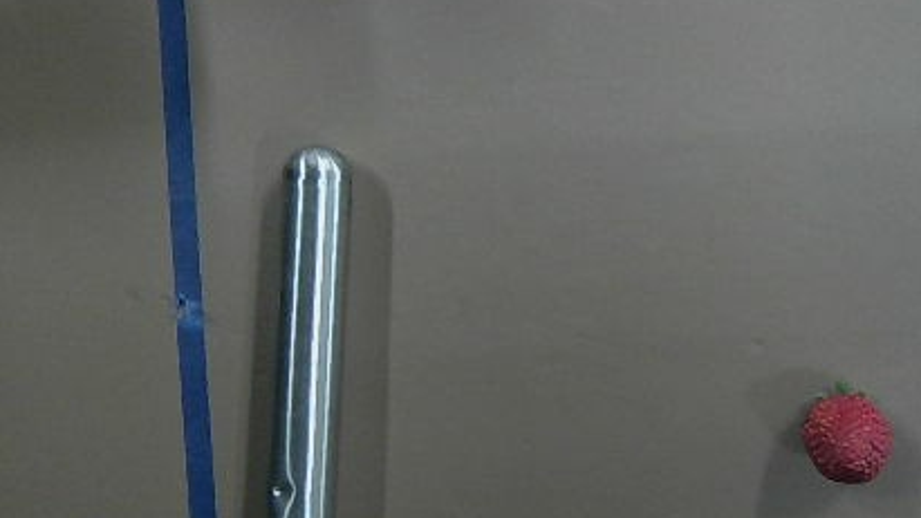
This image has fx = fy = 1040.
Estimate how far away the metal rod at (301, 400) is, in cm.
35.3
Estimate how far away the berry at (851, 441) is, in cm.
33.9
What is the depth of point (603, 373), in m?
0.379
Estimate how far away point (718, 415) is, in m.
0.379
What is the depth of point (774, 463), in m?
0.380
